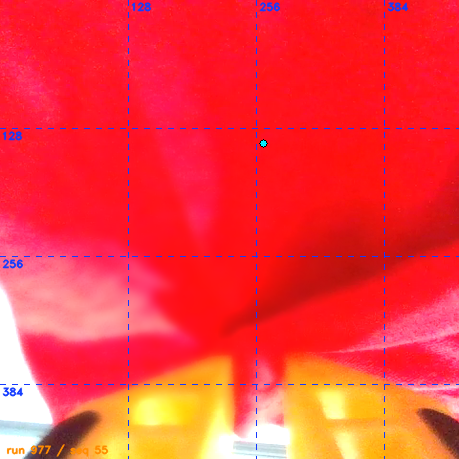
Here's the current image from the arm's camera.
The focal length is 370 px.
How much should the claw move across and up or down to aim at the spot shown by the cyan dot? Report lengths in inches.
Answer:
That's 0.0 inches right and 2.3 inches up.
